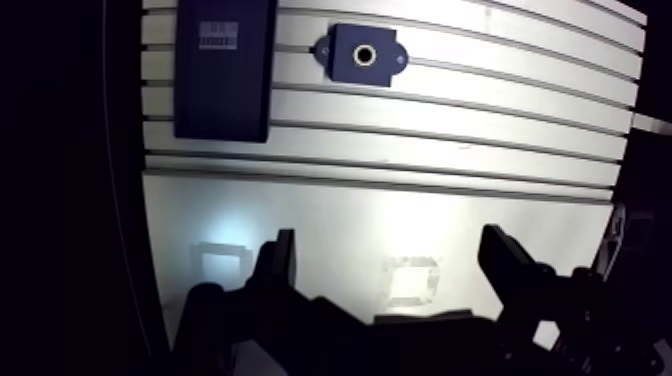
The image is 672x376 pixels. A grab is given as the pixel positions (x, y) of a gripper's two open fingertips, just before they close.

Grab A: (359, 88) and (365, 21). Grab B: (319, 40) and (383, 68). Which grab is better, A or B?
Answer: A

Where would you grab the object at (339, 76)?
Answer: [[364, 89], [371, 21]]

